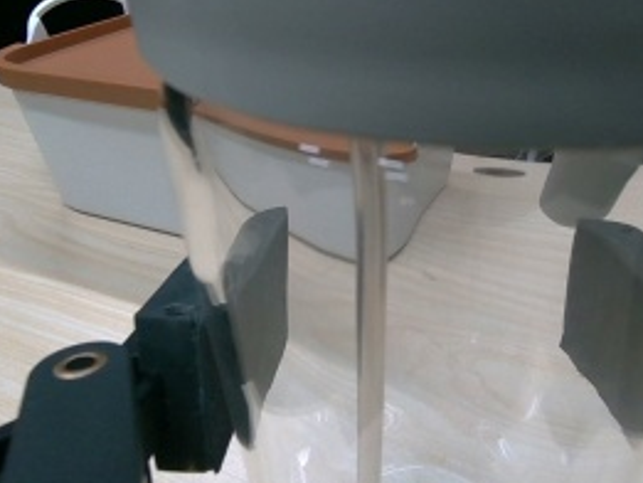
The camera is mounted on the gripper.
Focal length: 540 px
In this image, the depth of the point at (60, 171) is roughly 0.345 m.
The depth of the point at (72, 163) exceeds that of the point at (176, 464) by 0.255 m.
Of the point at (6, 296) and the point at (60, 220), the one in front from the camera's view is the point at (6, 296).
